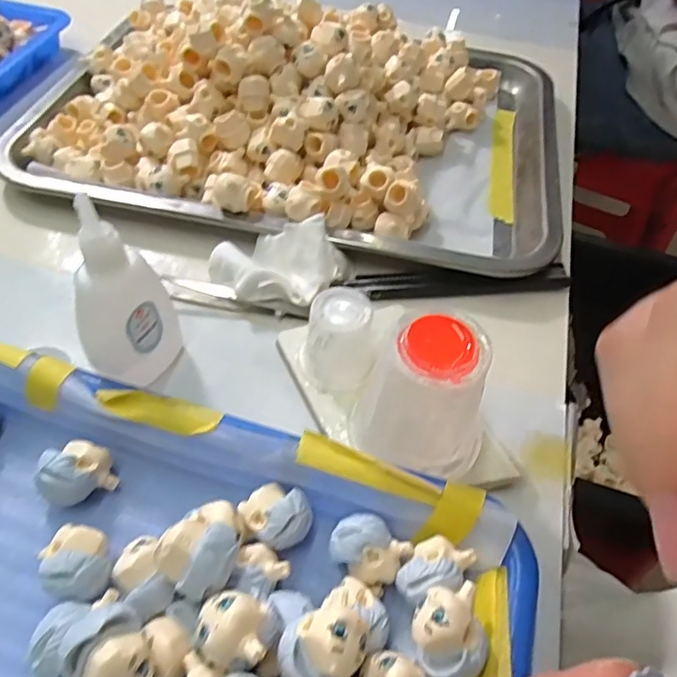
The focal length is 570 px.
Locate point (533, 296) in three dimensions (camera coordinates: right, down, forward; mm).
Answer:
(112, -24, 326)

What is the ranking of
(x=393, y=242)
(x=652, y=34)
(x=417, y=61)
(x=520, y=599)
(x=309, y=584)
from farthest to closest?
(x=652, y=34)
(x=417, y=61)
(x=393, y=242)
(x=309, y=584)
(x=520, y=599)

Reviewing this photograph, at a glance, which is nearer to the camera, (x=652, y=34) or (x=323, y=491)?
(x=323, y=491)

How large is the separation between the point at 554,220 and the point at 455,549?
0.704ft

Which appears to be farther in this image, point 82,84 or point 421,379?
point 82,84

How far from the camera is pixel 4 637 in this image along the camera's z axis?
0.648 feet

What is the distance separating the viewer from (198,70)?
0.355m

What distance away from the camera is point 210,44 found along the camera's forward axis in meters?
0.337

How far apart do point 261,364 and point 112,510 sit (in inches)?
3.78

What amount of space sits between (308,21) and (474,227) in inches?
6.99

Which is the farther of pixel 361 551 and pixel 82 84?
pixel 82 84

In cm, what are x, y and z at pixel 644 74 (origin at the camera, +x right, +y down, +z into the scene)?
(44.2, -38.1, 81.6)

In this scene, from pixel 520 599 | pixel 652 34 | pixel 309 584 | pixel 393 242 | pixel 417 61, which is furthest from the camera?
pixel 652 34

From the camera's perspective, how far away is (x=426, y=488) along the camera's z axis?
215mm

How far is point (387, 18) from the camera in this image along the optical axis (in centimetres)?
42.3

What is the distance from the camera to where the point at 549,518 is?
24.3 centimetres

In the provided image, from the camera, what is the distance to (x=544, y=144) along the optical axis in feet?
1.251

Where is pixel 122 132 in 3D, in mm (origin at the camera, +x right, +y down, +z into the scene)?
(-130, -125, 343)

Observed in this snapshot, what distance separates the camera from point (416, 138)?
0.387 meters

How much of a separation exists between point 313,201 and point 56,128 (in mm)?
187

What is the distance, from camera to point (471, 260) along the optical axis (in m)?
0.317

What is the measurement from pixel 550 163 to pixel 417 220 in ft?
0.342

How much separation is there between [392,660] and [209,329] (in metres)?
0.179
